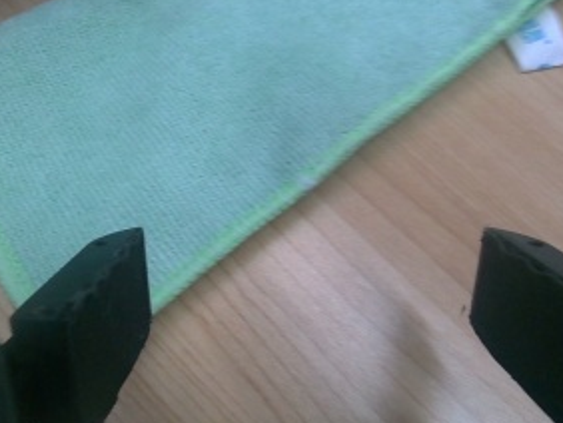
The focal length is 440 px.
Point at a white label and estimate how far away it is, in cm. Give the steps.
Pixel: (540, 40)
Edge pixels: (528, 20), (548, 68)
Size in the image = sqrt((548 - 528)**2 + (68 - 20)**2) = 52 px
True size ~ 2.1 cm
Depth = focal length * true size / size in the image = 440 * 2.1 / 52 = 17.8 cm
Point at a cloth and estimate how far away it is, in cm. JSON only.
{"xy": [180, 116], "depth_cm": 14.6}
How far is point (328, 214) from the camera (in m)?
0.139
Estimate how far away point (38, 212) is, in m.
0.134
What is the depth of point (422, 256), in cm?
13.3
